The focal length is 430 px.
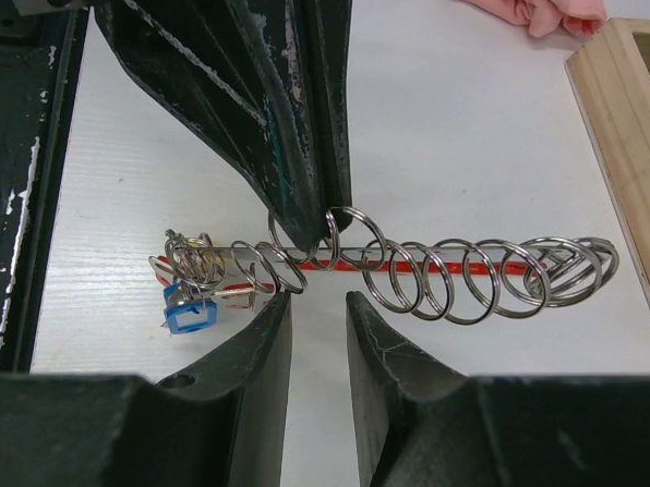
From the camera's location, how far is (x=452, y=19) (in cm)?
37.1

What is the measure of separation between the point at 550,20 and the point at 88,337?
0.42 metres

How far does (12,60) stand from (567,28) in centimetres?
44.4

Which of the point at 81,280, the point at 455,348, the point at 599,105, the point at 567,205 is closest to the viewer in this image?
the point at 81,280

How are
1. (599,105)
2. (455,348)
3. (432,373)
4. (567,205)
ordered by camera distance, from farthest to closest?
(599,105) > (567,205) > (455,348) > (432,373)

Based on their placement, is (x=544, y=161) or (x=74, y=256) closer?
(x=74, y=256)

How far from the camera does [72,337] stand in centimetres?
22.4

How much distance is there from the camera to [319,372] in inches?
9.71

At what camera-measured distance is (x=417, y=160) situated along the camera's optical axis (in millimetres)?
312

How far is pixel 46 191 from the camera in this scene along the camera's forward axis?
0.806 feet

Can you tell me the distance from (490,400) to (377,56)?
1.136ft

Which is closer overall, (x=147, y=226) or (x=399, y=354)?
(x=399, y=354)

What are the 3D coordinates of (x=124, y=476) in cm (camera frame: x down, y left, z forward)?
(1.7, 1.5, 3.0)

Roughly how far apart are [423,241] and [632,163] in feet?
0.60

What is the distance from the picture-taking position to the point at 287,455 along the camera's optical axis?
0.749 feet

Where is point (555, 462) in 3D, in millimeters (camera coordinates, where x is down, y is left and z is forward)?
(16, -16, 30)

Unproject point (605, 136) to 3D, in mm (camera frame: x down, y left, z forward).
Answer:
(-88, -231, 348)

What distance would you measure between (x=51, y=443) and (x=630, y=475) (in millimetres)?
41

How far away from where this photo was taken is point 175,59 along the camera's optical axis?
0.12m

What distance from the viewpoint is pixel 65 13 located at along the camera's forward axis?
28.7 centimetres

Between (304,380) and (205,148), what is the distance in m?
0.16

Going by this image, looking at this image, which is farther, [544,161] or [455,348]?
[544,161]

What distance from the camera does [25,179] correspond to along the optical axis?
0.24 metres
